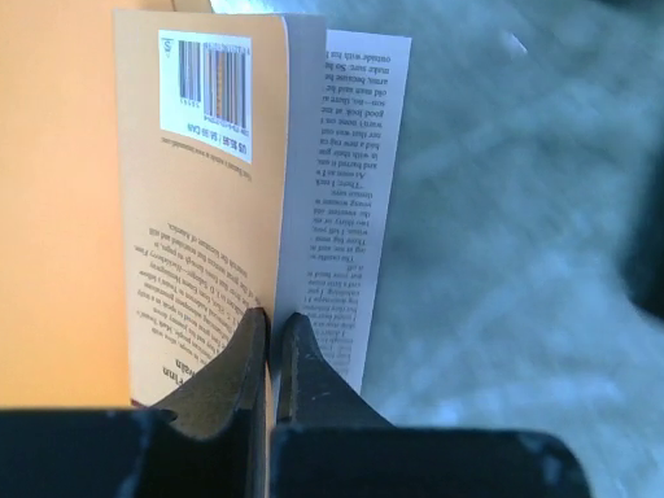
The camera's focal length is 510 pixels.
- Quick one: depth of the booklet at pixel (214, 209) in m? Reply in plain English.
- Around 0.155 meters.
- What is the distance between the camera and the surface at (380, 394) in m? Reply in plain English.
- Around 0.263 meters.
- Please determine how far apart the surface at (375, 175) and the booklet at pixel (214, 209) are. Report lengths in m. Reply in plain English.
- I get 0.091 meters.
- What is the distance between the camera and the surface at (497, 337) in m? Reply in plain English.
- About 0.257 meters.
